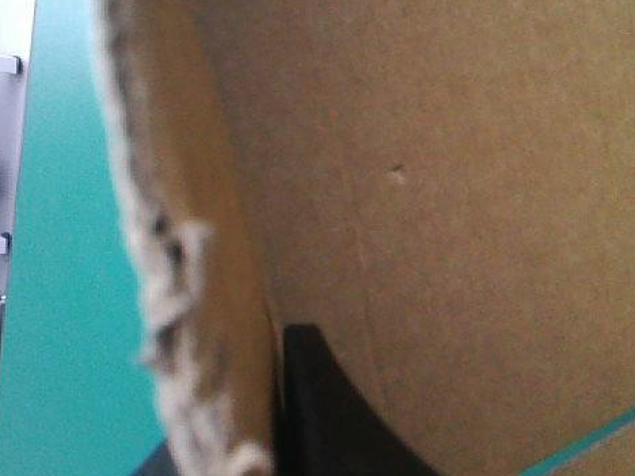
What distance is the surface at [83, 448] from the camera at?
537 millimetres.

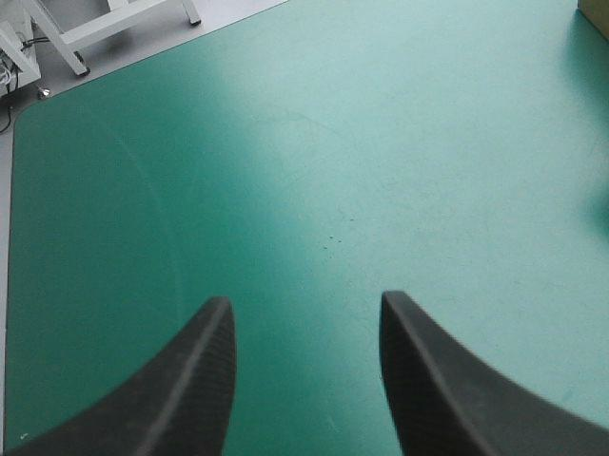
What distance is the surface at [545, 22] from the camera at?
594 millimetres.

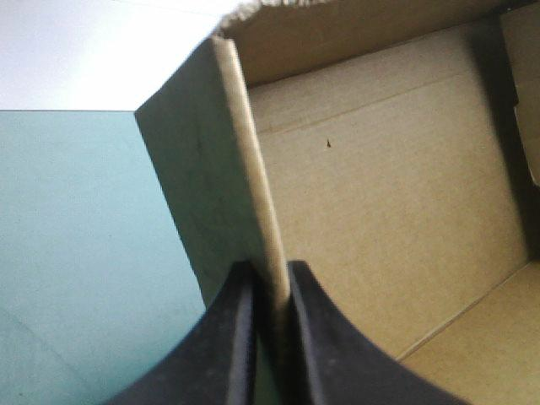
What distance is the surface at [108, 178] from the camera at?
467 millimetres.

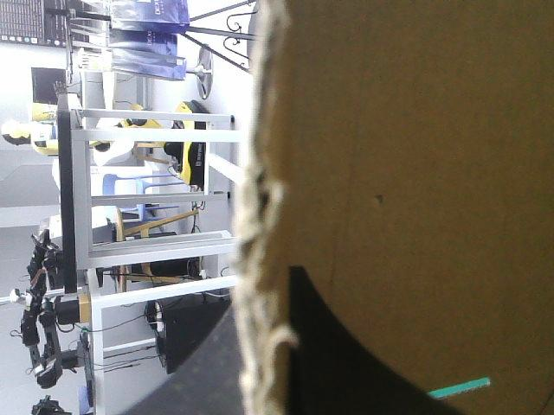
What distance is the surface at [223, 159] from the camera at?
2976 millimetres.

